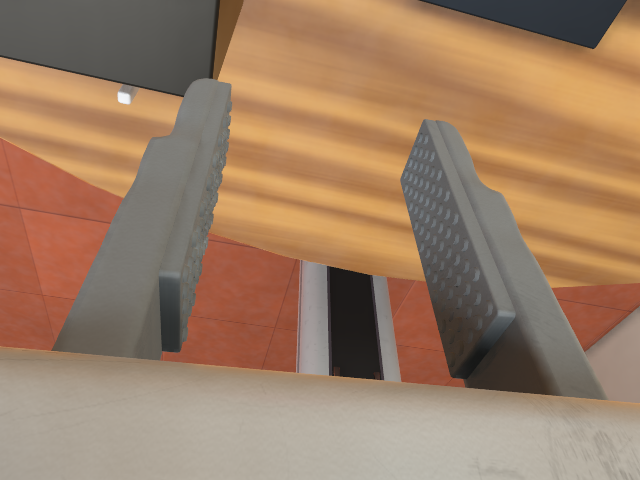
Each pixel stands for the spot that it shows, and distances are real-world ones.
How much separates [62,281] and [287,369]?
1.022 meters

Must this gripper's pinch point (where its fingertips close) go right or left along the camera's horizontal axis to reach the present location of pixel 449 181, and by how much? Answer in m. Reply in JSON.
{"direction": "right", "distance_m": 0.030}

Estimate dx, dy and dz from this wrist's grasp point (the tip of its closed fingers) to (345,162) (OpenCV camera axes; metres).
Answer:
(0.024, -0.038, 0.304)

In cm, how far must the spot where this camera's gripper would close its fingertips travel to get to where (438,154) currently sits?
4.1

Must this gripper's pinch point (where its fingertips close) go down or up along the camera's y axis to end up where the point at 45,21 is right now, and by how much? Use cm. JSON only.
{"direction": "up", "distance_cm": 4.9}

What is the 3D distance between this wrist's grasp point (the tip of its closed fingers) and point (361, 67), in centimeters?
26.3

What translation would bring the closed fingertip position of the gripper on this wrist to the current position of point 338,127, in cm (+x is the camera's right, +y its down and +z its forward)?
(1.6, -6.5, 27.7)

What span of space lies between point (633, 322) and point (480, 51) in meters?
1.918

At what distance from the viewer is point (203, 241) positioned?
9.5cm

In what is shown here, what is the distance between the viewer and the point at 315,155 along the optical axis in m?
0.440

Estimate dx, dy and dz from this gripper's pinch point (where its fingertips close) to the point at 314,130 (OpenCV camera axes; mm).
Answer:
(-6, -63, 279)

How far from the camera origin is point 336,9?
0.349 meters

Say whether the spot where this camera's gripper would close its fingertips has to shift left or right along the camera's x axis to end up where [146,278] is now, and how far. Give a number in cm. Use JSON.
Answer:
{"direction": "left", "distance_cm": 2.6}

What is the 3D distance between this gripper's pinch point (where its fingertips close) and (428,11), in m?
0.261

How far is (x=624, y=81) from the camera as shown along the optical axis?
0.389 meters

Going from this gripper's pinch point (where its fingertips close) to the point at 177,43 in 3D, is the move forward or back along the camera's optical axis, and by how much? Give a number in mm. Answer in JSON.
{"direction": "forward", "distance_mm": 46}

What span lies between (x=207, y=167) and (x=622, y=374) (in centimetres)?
222.4

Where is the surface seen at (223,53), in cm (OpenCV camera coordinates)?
(-4.7, -9.1, 22.7)

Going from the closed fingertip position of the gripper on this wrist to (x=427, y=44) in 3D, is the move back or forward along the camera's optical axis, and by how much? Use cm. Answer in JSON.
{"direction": "forward", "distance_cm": 22.6}

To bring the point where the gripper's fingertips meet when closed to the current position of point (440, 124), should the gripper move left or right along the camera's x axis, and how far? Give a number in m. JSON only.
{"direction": "right", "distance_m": 0.033}
